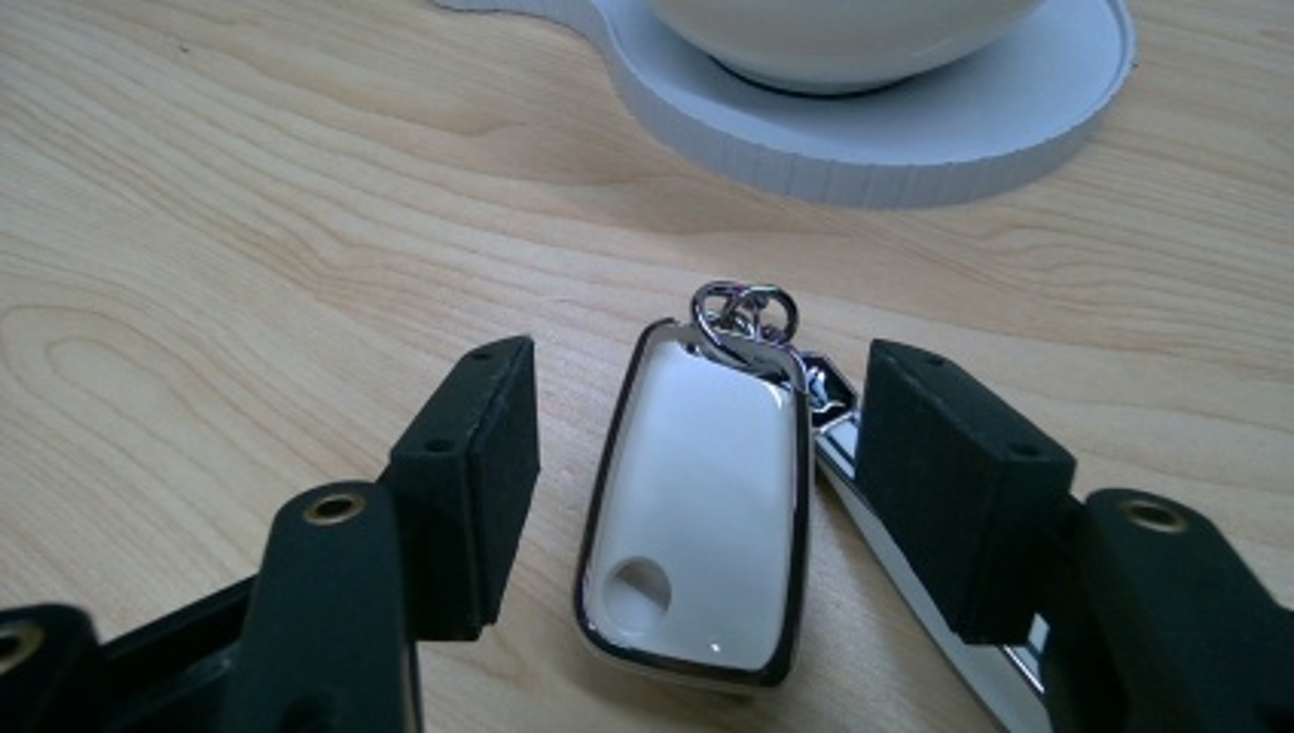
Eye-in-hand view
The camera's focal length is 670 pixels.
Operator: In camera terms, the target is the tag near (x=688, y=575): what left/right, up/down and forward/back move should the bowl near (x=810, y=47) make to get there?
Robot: Left 3.2 centimeters, down 11.3 centimeters, back 4.1 centimeters.
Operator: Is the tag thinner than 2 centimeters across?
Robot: No.
